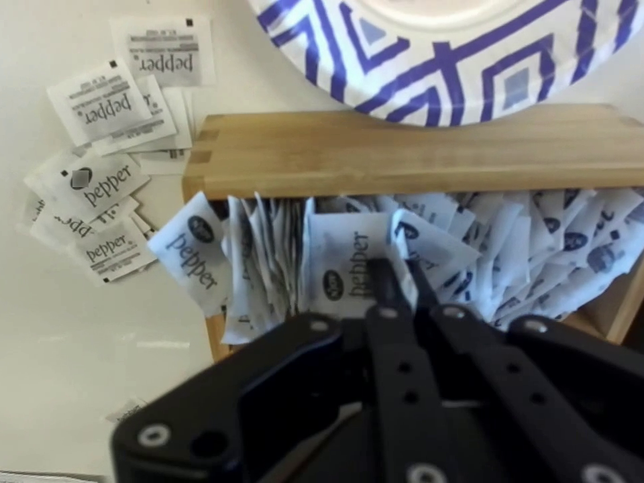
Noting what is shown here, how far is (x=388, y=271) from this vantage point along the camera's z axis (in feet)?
0.52

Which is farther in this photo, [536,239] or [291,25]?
[536,239]

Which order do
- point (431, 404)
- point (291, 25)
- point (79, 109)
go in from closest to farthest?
1. point (431, 404)
2. point (291, 25)
3. point (79, 109)

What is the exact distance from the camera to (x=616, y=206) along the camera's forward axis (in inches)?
6.95

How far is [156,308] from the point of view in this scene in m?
0.27

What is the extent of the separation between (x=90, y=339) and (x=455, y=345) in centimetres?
23.8

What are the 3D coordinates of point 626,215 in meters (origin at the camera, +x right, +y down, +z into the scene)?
(0.105, -0.009, 0.176)

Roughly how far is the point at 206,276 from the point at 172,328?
12.5cm

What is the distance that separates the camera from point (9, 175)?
0.722 feet

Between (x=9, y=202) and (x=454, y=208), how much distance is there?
0.664 ft

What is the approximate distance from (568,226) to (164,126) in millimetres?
165

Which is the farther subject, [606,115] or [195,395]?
[606,115]

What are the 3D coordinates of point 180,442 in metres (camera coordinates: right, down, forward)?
(-0.024, 0.034, 0.083)

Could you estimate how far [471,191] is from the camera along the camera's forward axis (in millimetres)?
171

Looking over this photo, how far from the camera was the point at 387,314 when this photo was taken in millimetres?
127

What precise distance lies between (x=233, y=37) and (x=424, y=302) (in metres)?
0.13

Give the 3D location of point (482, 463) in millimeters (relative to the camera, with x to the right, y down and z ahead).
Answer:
(26, 37, 83)

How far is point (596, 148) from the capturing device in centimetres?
17.8

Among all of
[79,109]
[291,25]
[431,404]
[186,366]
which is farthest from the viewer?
[186,366]

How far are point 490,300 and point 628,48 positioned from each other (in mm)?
119

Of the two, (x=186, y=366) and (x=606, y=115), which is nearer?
(x=606, y=115)

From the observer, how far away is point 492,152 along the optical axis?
174 mm

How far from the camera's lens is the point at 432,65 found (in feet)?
0.61
